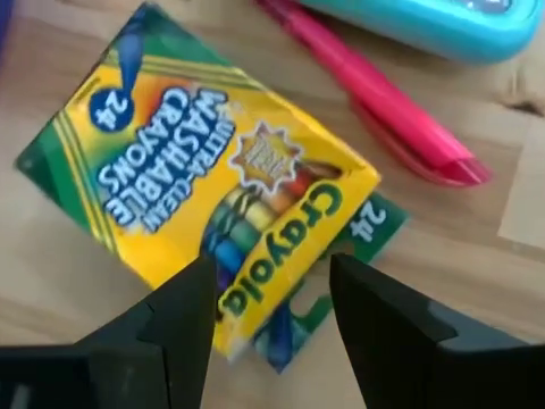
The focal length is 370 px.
> Compute the depth of the yellow crayon box @ (202,199) in camera coordinates. (Unit: cm) Number only.
10.9
